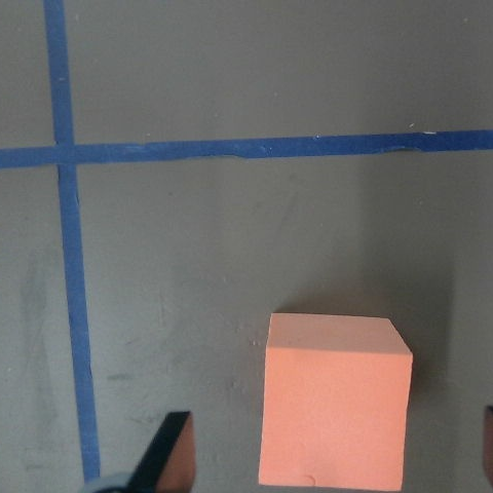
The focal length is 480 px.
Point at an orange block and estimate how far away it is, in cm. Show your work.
Position in the image: (337, 370)
Edges: (264, 397), (406, 406)
Span in pixels = sqrt((406 - 264)**2 + (406 - 397)**2) = 142 px
Physical span ~ 5.7 cm
Depth = focal length * physical span / span in pixels = 480 * 5.7 / 142 = 19.3 cm
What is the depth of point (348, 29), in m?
0.23
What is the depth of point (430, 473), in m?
0.26
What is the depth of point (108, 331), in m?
0.25
